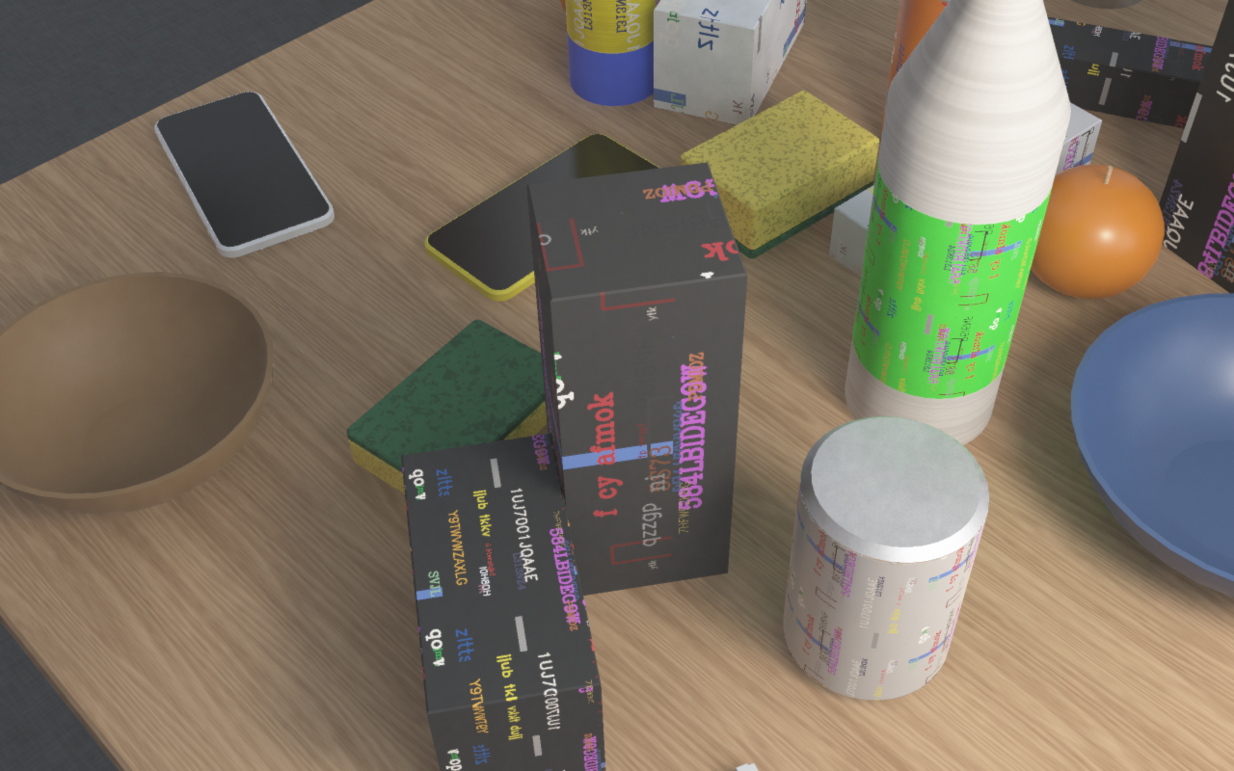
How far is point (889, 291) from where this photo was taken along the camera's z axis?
64.2 centimetres

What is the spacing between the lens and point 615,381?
1.789 feet

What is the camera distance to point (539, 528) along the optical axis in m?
0.582

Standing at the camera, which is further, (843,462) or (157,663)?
(157,663)

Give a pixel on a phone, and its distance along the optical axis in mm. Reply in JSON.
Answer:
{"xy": [243, 174], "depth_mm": 853}

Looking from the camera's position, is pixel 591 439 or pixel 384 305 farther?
pixel 384 305

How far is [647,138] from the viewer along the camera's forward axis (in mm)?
883

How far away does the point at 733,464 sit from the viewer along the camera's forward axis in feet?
1.954

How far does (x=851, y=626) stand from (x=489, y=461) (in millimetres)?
169

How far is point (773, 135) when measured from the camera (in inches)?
32.22

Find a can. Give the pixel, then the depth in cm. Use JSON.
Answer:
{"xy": [881, 555], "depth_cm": 53.0}

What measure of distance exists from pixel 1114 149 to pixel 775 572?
39.2 centimetres

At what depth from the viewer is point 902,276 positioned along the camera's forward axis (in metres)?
0.629

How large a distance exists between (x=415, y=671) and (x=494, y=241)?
28.0 centimetres

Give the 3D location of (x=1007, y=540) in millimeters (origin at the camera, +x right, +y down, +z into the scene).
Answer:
(186, 74, 665)

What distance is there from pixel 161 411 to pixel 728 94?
392 mm

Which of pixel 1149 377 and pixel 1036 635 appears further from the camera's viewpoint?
pixel 1149 377

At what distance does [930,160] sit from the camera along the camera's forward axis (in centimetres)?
57.9

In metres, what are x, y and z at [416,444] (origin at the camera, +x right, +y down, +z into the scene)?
(-0.097, 0.029, 0.681)
